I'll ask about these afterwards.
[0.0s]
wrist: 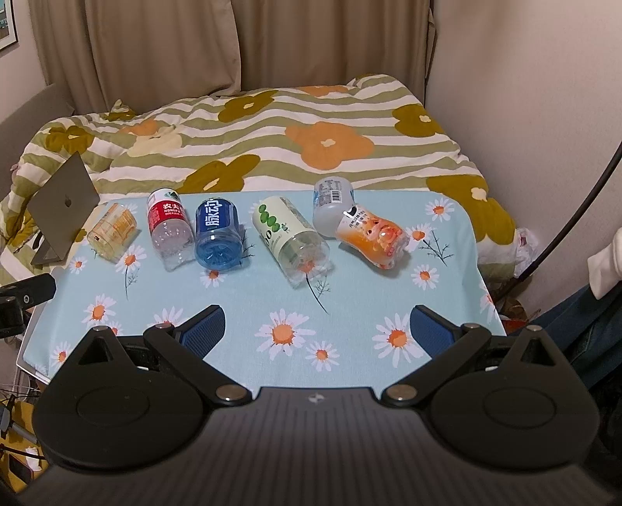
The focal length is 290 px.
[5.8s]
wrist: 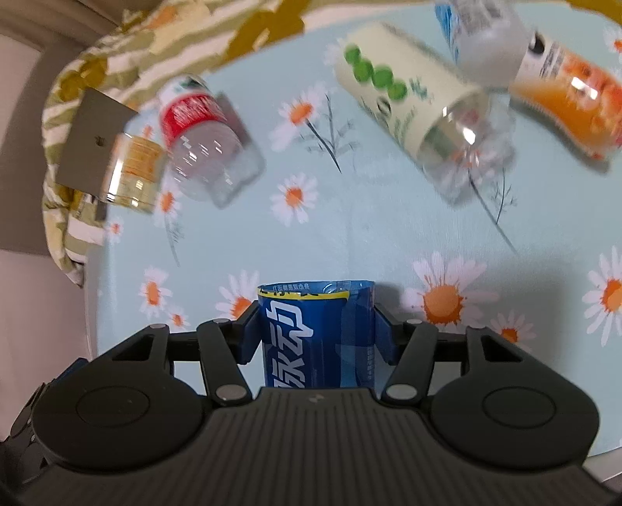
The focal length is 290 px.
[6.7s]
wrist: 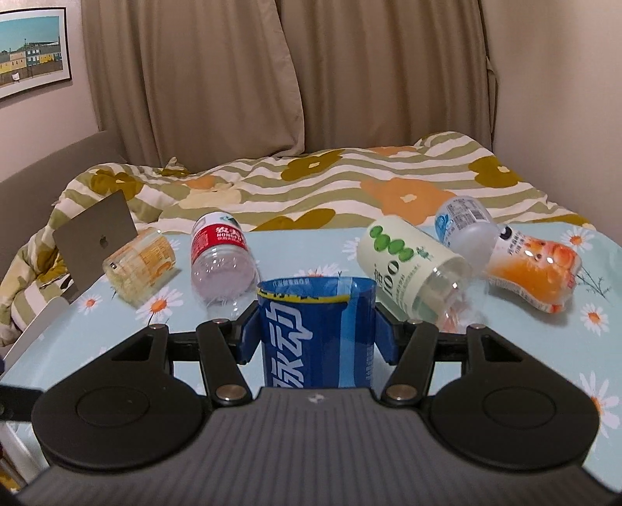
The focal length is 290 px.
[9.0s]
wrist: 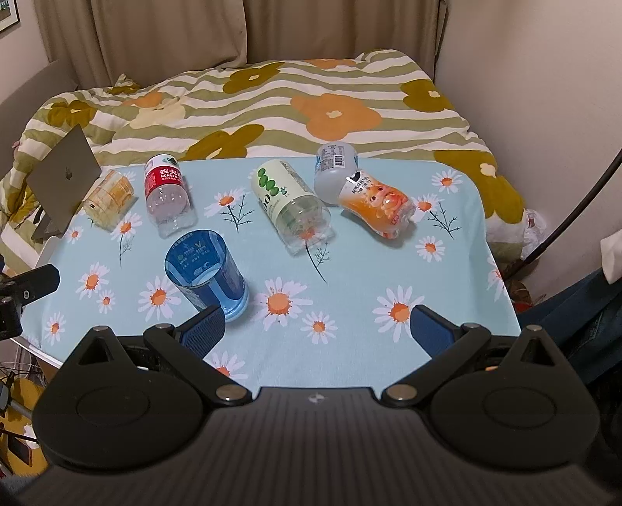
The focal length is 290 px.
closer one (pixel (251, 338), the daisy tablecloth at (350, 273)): Pixel (251, 338)
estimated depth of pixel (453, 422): 1.7 inches
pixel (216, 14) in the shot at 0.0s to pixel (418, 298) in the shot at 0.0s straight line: 53.3 inches
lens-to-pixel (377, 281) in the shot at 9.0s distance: 12.8 inches
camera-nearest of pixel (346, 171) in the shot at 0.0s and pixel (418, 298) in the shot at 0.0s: Pixel (418, 298) in the shot at 0.0s
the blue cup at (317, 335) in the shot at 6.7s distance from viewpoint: 4.2 inches
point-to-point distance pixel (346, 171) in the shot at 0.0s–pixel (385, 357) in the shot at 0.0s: 24.5 inches
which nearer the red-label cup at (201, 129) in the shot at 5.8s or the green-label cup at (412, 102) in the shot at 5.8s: The green-label cup
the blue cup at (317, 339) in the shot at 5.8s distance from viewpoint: 4.3 inches
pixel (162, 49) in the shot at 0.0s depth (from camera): 42.7 inches
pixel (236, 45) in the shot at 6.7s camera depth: 42.9 inches
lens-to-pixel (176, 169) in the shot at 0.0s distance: 34.8 inches
